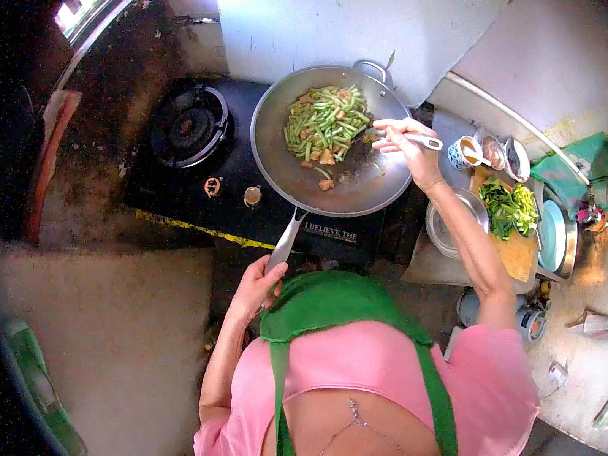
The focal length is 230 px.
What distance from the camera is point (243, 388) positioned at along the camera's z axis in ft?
0.657

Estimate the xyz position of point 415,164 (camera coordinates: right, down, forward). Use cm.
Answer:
(15.7, -9.3, 29.6)

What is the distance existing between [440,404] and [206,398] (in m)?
0.352

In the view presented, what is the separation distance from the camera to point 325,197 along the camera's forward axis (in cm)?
49.1

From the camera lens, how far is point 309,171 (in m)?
0.514

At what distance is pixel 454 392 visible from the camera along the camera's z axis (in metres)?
0.135

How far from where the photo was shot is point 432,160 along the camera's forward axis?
0.975 ft

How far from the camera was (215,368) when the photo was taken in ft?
1.032

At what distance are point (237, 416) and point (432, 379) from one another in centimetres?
19.8

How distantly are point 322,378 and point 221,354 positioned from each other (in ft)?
0.700

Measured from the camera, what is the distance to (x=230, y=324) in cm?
33.6

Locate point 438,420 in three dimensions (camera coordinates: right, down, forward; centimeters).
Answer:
(10.4, 16.1, 11.8)

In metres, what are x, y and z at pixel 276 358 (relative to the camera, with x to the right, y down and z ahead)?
(-0.031, 0.130, 0.208)

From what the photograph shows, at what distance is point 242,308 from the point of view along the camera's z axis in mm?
346

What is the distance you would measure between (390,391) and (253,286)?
26.0cm

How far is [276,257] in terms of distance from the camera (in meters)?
0.401

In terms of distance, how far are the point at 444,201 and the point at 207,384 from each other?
1.580 feet

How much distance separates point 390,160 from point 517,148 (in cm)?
51.1
